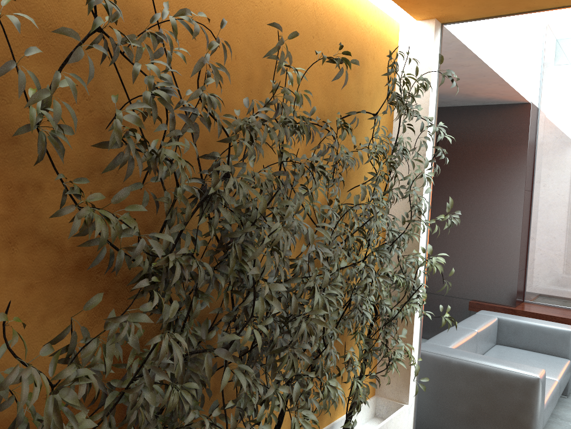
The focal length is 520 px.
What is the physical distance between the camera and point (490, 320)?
5116 mm

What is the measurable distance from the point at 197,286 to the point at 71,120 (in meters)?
0.66

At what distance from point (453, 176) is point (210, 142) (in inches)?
198

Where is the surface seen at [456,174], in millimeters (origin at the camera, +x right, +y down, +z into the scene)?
(2150, -501, 6532)

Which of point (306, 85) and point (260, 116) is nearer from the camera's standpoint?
point (260, 116)

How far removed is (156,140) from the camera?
1.83m

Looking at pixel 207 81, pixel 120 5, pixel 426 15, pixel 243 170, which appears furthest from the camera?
pixel 426 15

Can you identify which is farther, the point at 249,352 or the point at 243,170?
the point at 249,352

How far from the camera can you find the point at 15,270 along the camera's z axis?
154 cm

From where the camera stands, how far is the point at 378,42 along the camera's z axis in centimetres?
334

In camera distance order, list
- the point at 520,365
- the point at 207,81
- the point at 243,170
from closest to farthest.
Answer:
the point at 207,81 → the point at 243,170 → the point at 520,365

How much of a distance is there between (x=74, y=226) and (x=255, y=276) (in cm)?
60

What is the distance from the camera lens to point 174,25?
171 centimetres

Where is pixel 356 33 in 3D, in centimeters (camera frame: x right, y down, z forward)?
(43, -108, 310)

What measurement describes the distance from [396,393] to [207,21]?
8.97ft

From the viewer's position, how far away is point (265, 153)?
97.3 inches

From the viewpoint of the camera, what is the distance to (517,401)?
3.57 metres

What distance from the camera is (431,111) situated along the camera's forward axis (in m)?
3.50

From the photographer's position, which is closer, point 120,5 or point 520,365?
point 120,5

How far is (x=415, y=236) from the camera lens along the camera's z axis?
3176 mm

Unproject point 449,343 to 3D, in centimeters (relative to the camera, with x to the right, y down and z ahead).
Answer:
(131, 103, 417)

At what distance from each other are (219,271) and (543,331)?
4.32m

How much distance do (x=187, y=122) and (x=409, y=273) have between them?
6.49 ft
